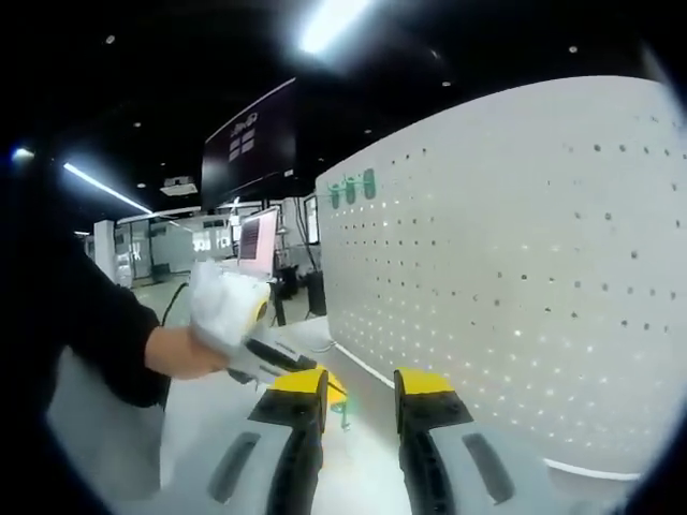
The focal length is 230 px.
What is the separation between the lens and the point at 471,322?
203 millimetres

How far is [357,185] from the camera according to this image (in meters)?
0.33

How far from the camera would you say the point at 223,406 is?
0.869ft

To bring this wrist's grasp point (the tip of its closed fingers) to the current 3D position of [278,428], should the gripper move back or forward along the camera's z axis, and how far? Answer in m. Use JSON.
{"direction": "back", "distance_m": 0.076}

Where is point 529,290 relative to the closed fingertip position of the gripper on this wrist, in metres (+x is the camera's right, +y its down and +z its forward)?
(0.133, -0.034, 0.022)

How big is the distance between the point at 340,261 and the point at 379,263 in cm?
11.0

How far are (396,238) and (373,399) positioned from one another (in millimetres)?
240

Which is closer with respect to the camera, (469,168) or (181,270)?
(469,168)

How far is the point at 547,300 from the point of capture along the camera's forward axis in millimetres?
135

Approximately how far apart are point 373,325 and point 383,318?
3.6cm

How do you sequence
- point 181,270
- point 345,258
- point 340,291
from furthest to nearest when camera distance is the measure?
point 181,270 > point 340,291 > point 345,258

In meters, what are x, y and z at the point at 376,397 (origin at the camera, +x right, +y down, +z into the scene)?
(0.029, 0.204, 0.305)

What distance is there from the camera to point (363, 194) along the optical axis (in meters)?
0.32

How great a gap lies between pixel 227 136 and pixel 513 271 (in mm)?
981

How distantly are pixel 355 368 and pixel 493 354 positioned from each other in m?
0.27

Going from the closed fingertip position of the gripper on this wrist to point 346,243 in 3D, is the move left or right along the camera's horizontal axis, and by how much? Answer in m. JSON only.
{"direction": "left", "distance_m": 0.030}

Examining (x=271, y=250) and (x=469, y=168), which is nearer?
(x=469, y=168)

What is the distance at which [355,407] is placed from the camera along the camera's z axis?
0.28 m

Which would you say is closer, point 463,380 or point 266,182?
point 463,380

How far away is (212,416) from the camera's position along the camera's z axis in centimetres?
23.4

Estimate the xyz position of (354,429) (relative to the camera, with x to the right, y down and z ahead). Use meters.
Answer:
(-0.003, 0.216, 0.240)

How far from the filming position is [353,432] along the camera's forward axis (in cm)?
23.3

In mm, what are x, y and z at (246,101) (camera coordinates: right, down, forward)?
(-1295, -1908, 1908)

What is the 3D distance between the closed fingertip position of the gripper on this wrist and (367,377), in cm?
27.5

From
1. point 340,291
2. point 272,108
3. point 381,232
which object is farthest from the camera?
point 272,108

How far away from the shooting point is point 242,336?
174 millimetres

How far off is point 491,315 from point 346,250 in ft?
0.86
